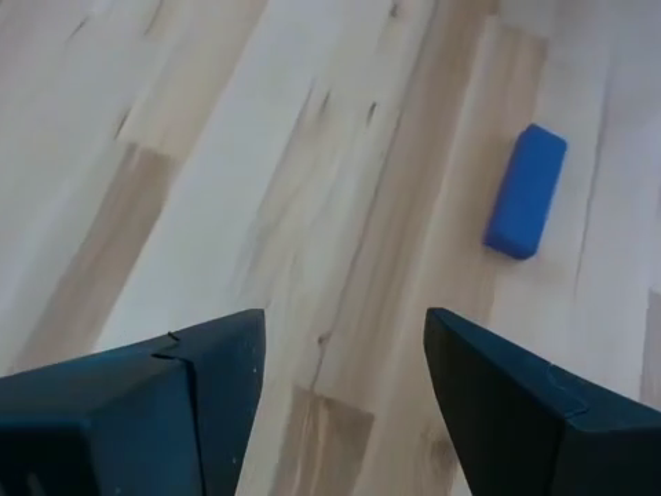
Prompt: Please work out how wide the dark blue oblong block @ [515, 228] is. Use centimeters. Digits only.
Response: 2.7

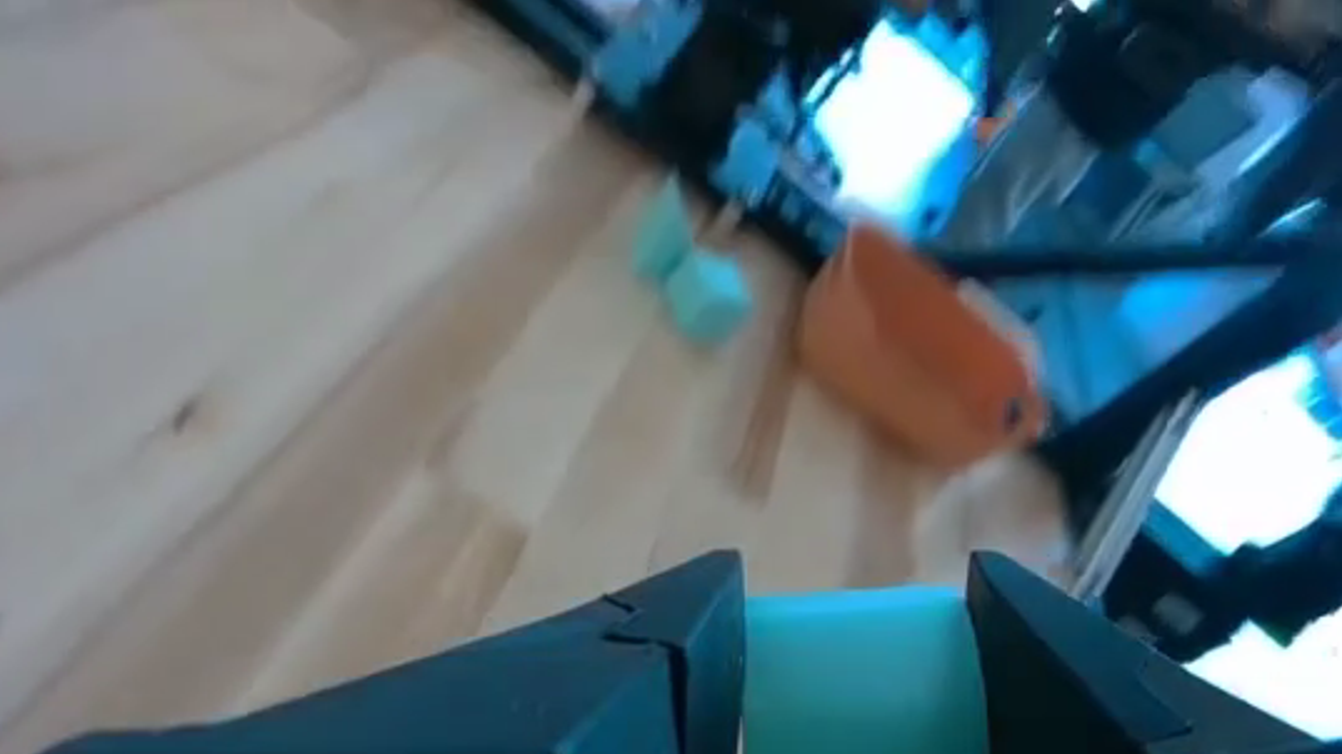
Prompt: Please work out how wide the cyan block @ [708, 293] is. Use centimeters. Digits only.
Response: 4.3

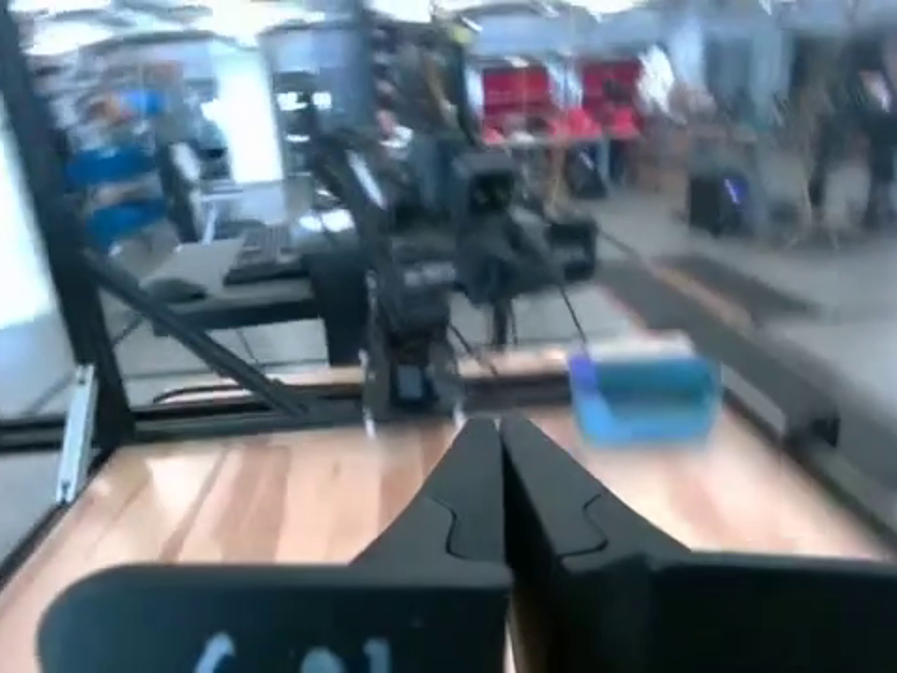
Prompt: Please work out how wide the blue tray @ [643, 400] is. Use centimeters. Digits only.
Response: 15.9

